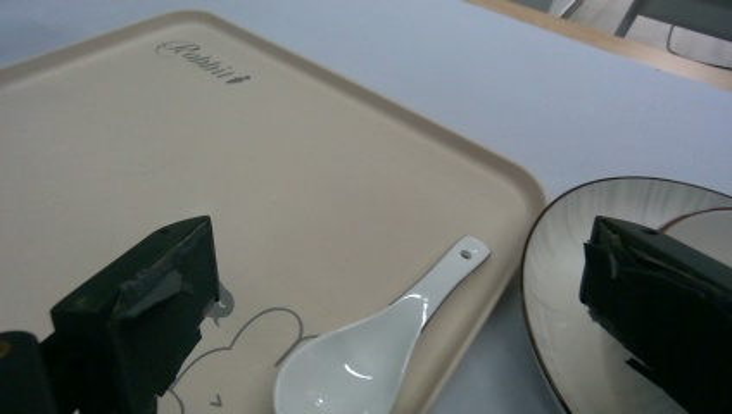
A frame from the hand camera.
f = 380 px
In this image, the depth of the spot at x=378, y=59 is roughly 341 millimetres.
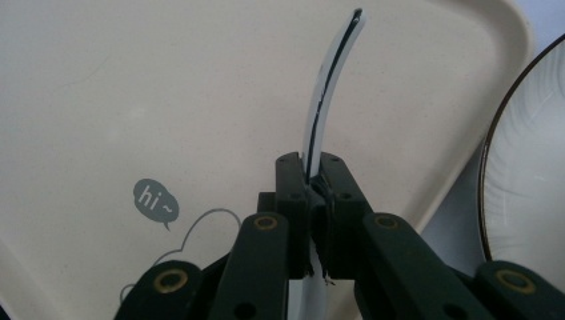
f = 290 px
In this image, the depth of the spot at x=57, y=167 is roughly 174 millimetres.
